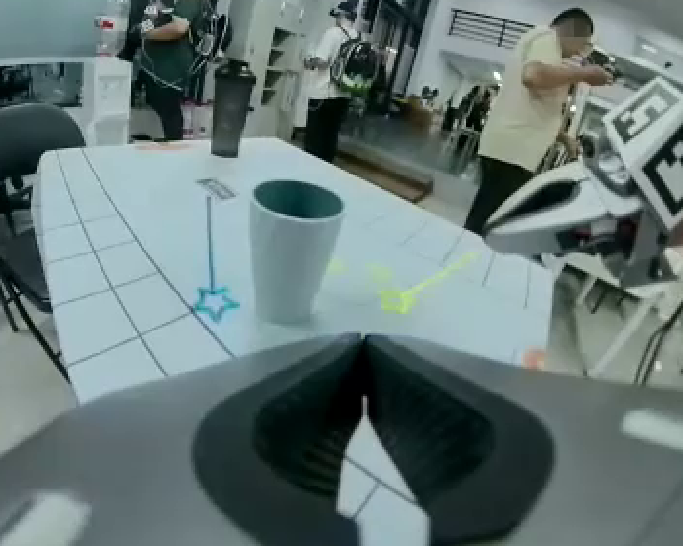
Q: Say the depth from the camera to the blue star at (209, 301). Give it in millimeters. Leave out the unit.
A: 284
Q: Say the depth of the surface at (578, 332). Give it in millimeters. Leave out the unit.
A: 1572
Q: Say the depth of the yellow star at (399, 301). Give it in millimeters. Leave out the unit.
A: 350
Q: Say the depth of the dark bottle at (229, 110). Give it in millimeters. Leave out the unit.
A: 535
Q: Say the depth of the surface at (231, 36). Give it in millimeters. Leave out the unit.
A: 1807
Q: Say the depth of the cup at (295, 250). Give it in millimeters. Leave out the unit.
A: 224
